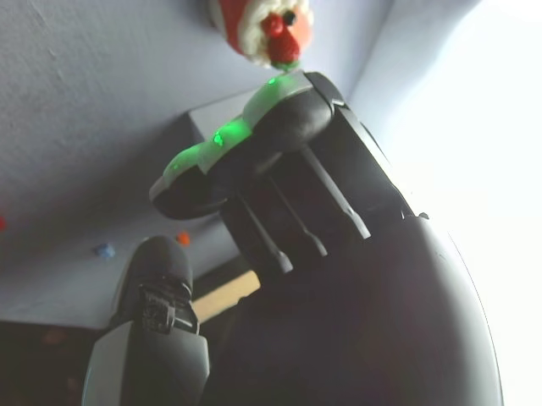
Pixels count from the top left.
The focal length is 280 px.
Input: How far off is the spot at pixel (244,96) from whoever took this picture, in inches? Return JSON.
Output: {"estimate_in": 11.6}
